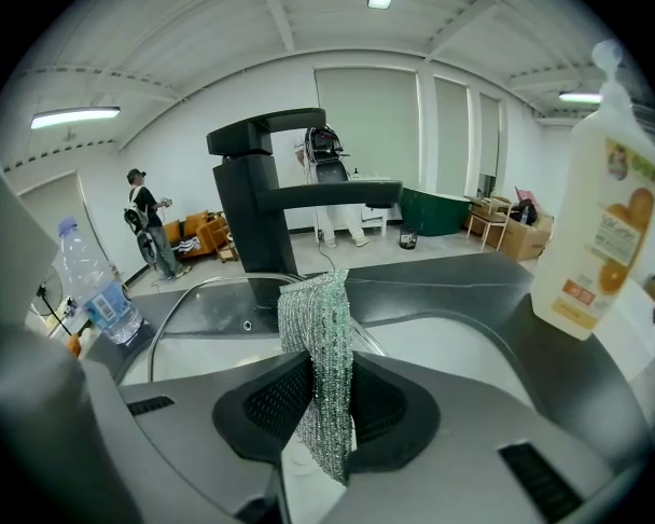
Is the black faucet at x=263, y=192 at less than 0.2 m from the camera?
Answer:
yes
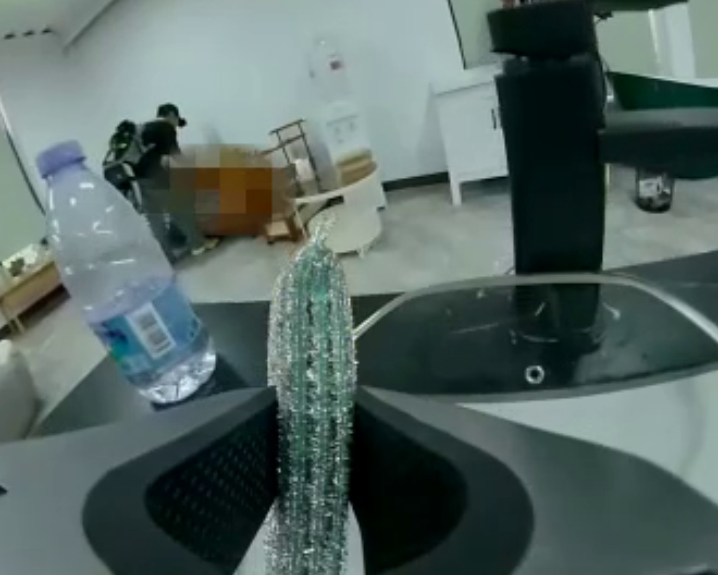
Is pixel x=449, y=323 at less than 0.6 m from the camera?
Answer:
yes
